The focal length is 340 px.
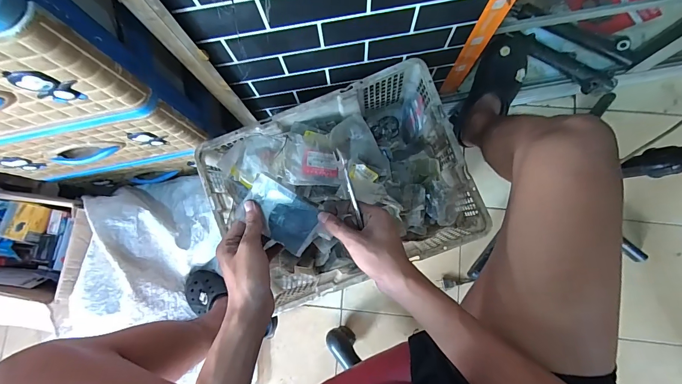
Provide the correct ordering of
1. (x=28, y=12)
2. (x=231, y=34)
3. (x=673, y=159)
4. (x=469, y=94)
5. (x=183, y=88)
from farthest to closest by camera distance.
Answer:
(x=469, y=94)
(x=183, y=88)
(x=673, y=159)
(x=231, y=34)
(x=28, y=12)

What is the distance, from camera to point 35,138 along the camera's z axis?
55.1cm

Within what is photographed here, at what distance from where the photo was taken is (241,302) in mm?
361

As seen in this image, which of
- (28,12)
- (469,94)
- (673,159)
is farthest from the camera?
(469,94)

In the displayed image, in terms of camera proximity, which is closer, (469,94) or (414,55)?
(414,55)

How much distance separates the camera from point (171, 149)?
27.90 inches

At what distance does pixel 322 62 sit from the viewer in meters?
0.63

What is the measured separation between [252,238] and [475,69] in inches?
31.29

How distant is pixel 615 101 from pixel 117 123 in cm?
122.6

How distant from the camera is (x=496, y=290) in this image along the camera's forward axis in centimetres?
40.4

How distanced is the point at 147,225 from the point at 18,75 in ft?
1.48

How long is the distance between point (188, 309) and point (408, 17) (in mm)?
865

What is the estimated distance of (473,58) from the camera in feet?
2.32

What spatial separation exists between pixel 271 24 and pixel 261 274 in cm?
36.3

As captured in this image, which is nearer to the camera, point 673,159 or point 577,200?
point 577,200

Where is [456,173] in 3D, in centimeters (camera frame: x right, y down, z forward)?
(21.3, -3.4, 62.6)

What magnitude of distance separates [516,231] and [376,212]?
16.7 cm

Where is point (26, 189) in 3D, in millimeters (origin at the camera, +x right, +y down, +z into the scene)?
(-955, -8, 1028)

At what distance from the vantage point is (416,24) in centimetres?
55.9

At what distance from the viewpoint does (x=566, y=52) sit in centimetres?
91.4

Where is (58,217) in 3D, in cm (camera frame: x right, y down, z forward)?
(-66.8, 6.1, 79.9)

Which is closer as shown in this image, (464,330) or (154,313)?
(464,330)

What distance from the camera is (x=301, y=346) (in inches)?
35.48
